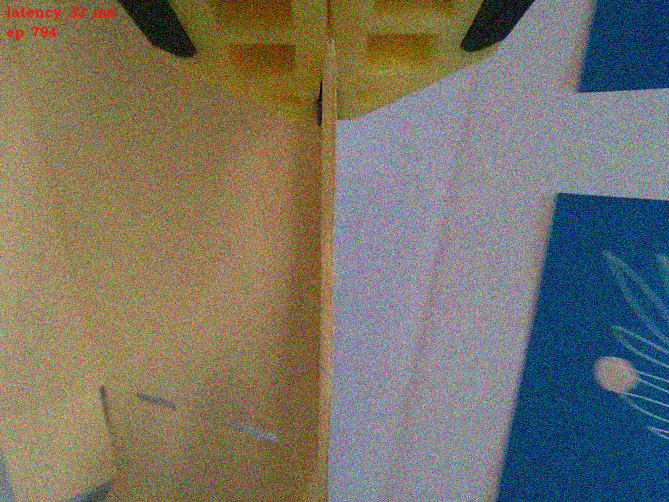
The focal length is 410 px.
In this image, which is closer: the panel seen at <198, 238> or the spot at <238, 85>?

the spot at <238, 85>

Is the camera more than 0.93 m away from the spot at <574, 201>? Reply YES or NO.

NO

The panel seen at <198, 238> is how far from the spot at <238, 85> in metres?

~0.096 m

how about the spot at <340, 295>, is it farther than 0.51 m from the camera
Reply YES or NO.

NO

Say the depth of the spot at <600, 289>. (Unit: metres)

~0.448 m

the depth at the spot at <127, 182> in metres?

~0.155 m

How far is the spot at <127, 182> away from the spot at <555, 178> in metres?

~0.483 m

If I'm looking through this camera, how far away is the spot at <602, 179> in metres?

~0.463 m

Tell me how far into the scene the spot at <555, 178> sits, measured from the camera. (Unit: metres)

~0.489 m

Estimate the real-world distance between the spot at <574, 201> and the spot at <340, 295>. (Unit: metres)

~0.313 m

